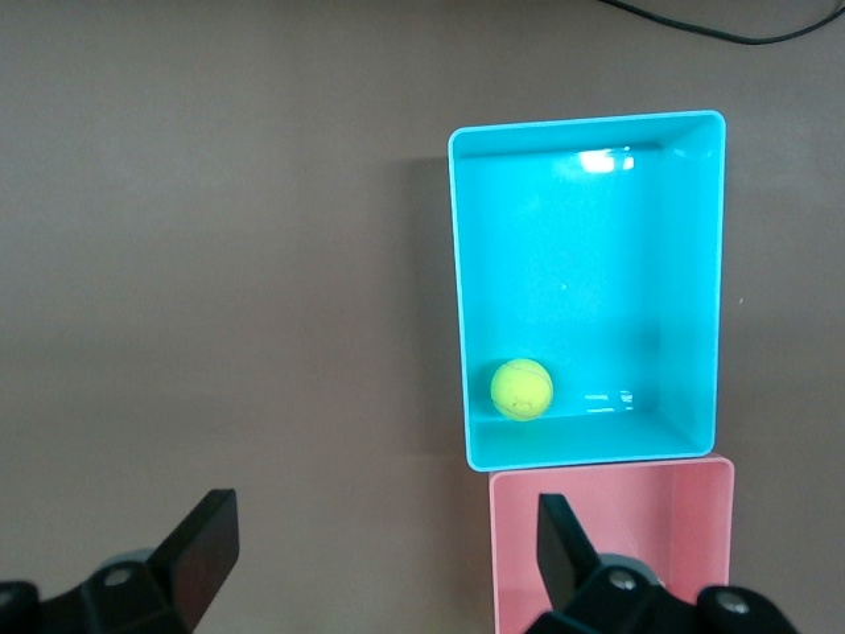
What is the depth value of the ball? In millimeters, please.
523 mm.
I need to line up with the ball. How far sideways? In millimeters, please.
Right: 113 mm.
